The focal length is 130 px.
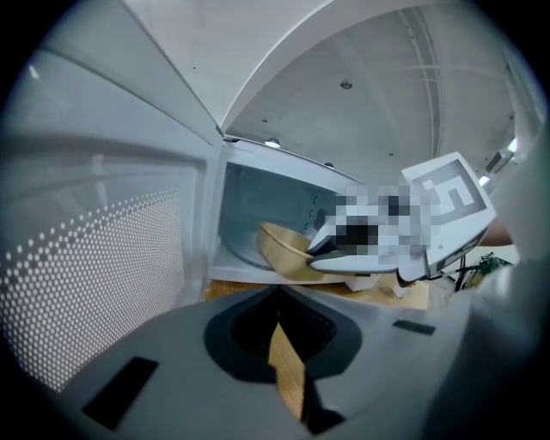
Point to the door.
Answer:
[94, 266]

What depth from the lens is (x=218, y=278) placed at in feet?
0.737

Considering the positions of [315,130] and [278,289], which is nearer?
[278,289]

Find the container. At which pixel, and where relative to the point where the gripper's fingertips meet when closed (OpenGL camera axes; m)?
(279, 250), offset (-0.001, 0.011, -0.070)

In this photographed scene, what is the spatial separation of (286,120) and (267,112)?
66.0cm

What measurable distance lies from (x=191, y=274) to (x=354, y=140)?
505.5 centimetres

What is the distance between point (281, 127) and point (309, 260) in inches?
196.88

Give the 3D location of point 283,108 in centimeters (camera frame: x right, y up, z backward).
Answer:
(23.3, 305.9, -288.3)

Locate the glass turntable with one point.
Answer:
[236, 231]

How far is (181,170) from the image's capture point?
8.4cm

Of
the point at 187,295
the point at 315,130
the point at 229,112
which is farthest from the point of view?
the point at 315,130

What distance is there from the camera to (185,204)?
106mm

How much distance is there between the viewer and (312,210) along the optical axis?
0.463 metres

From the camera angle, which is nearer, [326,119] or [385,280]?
[385,280]

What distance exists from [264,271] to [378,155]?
221.19 inches

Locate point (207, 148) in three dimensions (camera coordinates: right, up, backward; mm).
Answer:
(-61, 66, -102)

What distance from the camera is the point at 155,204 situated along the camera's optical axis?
6.3cm

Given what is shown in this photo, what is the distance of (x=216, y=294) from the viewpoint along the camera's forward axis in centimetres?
20.9

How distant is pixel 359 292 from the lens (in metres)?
0.291

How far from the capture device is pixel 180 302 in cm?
11.0
